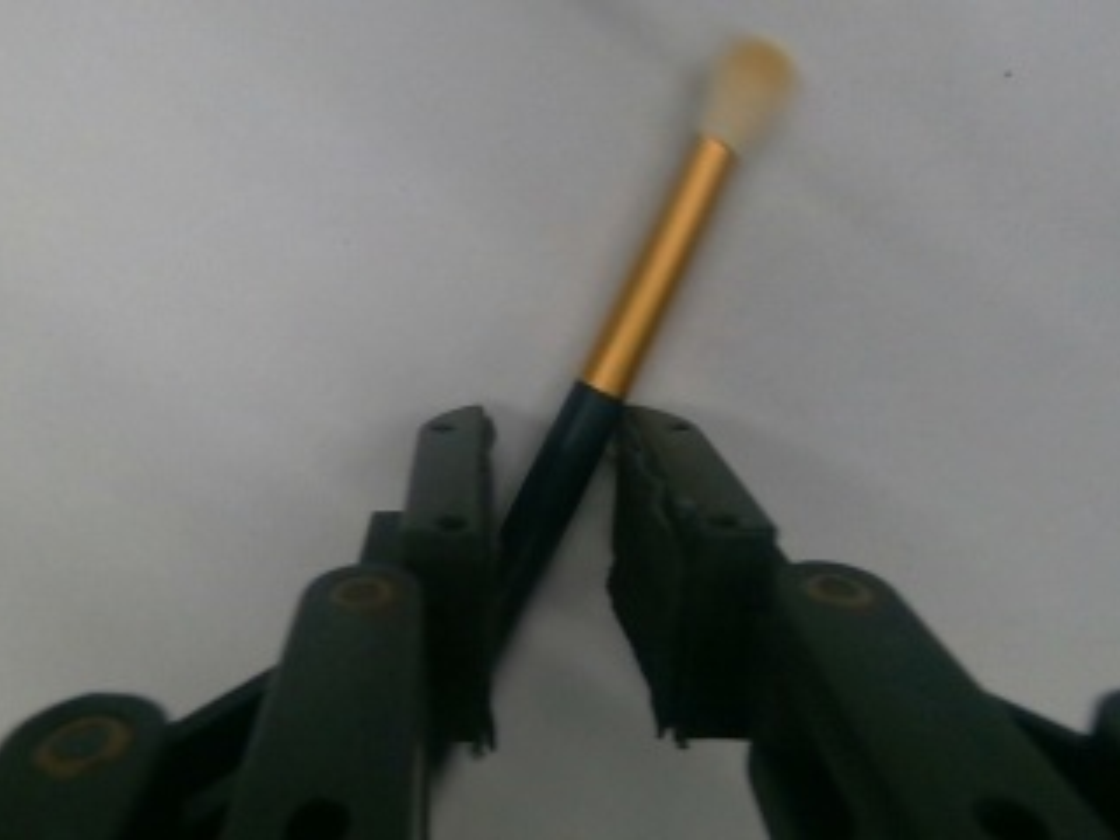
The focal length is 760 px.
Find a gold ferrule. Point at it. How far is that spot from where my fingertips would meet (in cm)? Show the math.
Where the fingertips would meet: pixel (545, 464), depth: about 11.2 cm
Gold ferrule: pixel (628, 330), depth: about 10.5 cm
Ahead = object depth - fingertip depth = 10.5 - 11.2 = -0.7 cm
Right of the fingertips: about 1.1 cm
Down from the fingertips: about -1.9 cm
Total distance = sqrt(ahead^2 + right^2 + down^2) = sqrt((-0.7)^2 + 1.1^2 + (-1.9)^2) = 2.3 cm
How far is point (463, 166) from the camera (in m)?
0.104
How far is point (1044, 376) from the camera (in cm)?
10.7
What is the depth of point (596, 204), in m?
0.105
